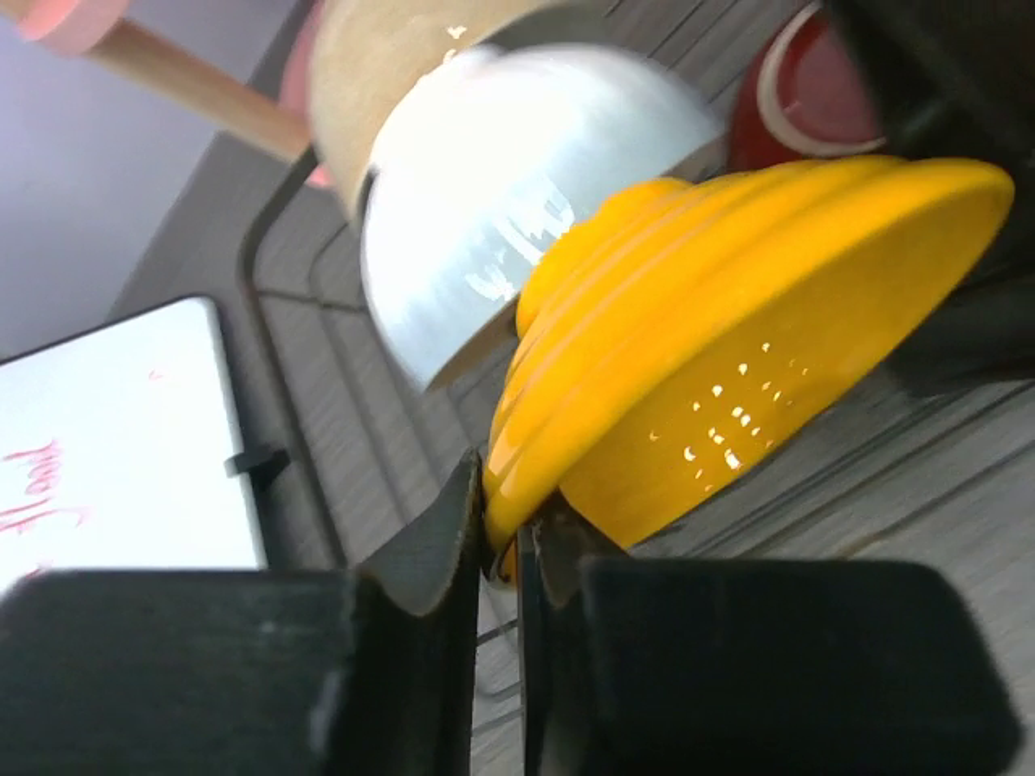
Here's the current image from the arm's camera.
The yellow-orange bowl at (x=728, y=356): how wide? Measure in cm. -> 8.7 cm
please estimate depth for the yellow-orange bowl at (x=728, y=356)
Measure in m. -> 0.173 m
